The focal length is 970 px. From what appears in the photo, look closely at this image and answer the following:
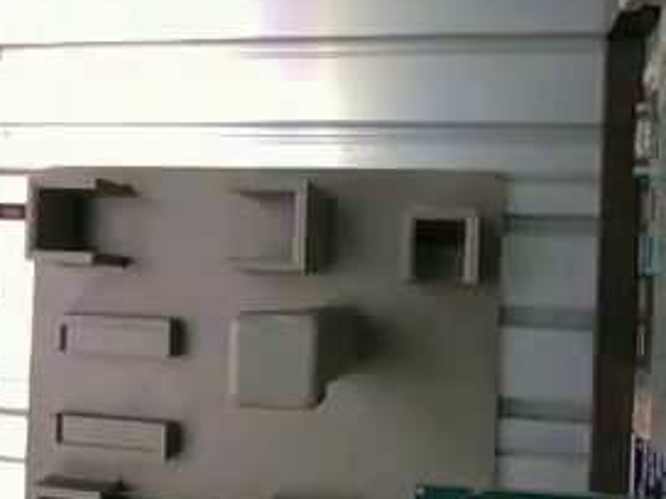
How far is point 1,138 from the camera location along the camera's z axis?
465 mm

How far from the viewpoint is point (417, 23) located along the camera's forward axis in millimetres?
424

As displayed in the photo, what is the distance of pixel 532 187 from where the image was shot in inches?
16.07

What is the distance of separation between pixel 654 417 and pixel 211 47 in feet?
0.812

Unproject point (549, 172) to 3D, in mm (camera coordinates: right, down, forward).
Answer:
(87, -31, 407)

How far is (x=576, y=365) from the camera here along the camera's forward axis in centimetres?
39.9

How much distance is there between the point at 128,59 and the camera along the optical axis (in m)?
0.452

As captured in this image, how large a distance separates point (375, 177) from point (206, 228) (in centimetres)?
7.9

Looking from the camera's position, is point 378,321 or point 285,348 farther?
point 378,321

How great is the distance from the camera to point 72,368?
444 mm

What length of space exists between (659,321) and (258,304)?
0.555 ft

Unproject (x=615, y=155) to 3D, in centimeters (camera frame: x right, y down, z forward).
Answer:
(11.0, -3.7, 39.5)

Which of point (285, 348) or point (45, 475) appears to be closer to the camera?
point (285, 348)

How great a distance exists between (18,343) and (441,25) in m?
0.245

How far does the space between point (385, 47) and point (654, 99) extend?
117 mm

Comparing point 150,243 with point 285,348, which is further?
point 150,243

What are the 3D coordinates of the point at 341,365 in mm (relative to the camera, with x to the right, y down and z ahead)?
(3, 45, 382)

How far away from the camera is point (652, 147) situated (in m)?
0.364

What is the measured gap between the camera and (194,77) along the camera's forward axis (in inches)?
17.52

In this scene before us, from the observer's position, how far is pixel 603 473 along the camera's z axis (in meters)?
0.392

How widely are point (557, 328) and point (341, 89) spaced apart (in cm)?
13.8
